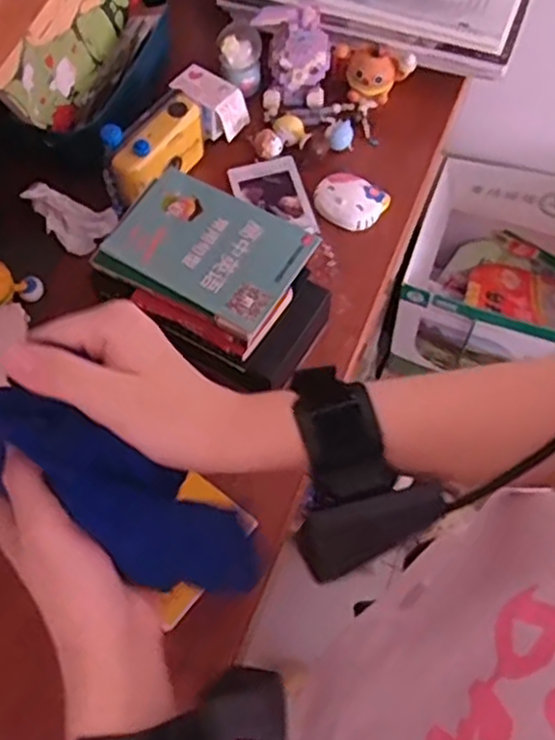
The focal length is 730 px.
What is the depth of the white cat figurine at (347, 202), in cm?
68.2
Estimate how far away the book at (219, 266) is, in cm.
56.8
